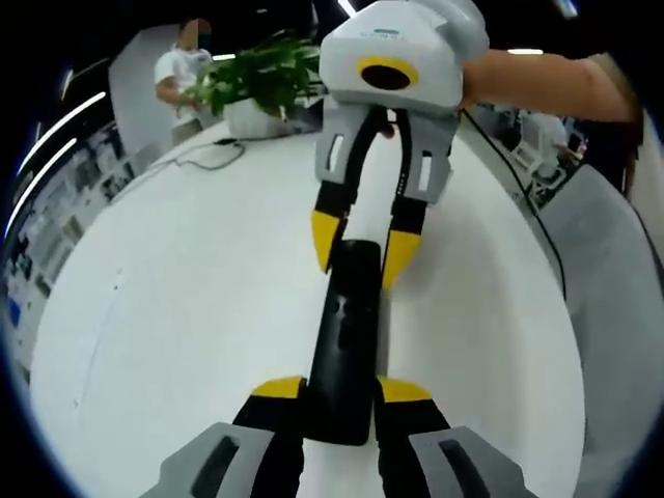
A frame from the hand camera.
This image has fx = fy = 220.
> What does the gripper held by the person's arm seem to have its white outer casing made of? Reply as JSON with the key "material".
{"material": "plastic"}
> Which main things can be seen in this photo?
There are two grippers with yellow tips, a long black object, a white table, a potted plant, cables and people.
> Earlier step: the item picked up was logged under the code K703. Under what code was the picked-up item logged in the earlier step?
K703
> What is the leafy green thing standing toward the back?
It is a potted plant.
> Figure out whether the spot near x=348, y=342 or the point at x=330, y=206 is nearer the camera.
spot near x=348, y=342
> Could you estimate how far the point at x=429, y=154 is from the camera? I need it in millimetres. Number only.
125
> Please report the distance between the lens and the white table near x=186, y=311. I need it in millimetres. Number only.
179
